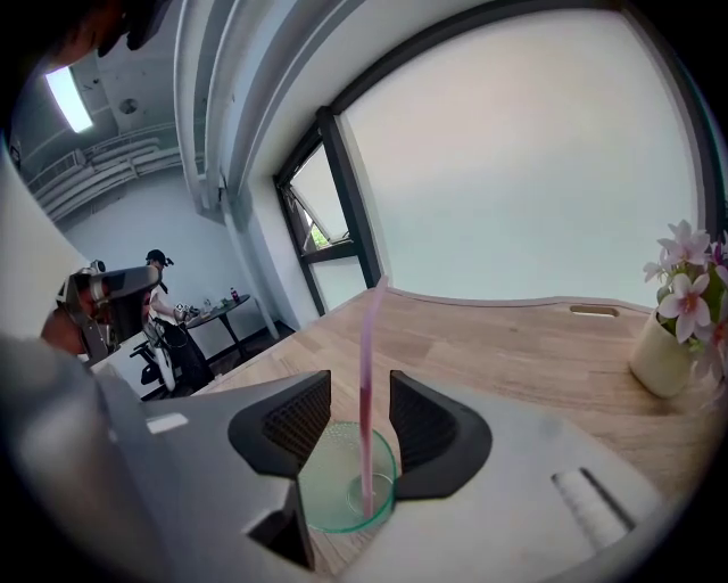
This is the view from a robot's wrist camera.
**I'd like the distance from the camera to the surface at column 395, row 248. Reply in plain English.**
The surface at column 395, row 248 appears at a camera distance of 0.965 m.

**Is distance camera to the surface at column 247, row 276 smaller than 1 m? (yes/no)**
No

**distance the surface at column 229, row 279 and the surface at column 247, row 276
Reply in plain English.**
As the crow flies, the surface at column 229, row 279 to the surface at column 247, row 276 is 0.507 m.

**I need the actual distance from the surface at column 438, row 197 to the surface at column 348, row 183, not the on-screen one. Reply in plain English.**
The estimated distance from the surface at column 348, row 183 to the surface at column 438, row 197 is 0.499 m.

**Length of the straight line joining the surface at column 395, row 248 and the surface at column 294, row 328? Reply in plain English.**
The segment joining the surface at column 395, row 248 and the surface at column 294, row 328 has a length of 1.614 m.

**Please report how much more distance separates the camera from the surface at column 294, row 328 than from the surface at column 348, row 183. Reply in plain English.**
The surface at column 294, row 328 is more remote from the camera than the surface at column 348, row 183 by 1.108 m.

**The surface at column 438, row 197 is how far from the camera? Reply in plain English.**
The distance from the camera to the surface at column 438, row 197 is 0.673 m.

